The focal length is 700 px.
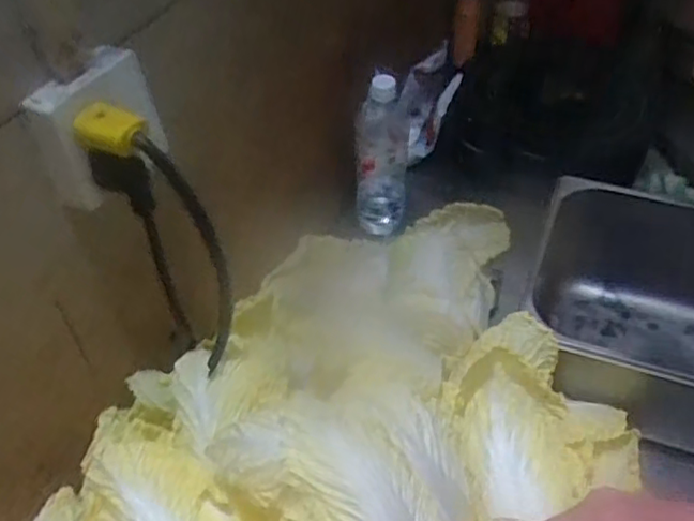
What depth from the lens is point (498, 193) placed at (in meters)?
1.045

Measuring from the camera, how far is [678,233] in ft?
2.626

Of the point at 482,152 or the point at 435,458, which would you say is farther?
the point at 482,152

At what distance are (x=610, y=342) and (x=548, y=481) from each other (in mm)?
299

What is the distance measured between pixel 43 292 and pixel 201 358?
149 millimetres

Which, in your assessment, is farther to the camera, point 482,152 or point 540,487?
point 482,152

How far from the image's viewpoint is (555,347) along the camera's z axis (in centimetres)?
65.1

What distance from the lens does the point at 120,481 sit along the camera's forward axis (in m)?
0.565

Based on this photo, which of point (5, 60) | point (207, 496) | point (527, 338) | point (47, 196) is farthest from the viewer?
point (527, 338)

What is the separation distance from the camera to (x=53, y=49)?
47.6 centimetres

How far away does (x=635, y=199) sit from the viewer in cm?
79.3

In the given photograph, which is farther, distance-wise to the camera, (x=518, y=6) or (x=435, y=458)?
(x=518, y=6)

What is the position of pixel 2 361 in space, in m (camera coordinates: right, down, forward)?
(-0.261, 0.077, 0.538)

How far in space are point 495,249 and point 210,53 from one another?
44.5cm

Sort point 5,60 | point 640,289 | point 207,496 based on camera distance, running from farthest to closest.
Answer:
point 640,289 → point 207,496 → point 5,60

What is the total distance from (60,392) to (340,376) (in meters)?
0.246

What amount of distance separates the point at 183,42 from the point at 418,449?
0.493 metres

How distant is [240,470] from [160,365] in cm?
21.4

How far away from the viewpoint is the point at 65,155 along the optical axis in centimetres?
49.5

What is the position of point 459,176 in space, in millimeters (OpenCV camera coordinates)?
(169, -126, 1036)

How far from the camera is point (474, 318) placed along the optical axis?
792mm

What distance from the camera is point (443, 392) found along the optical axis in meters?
0.701

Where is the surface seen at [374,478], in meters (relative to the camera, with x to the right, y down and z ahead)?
(0.019, 0.149, 0.475)
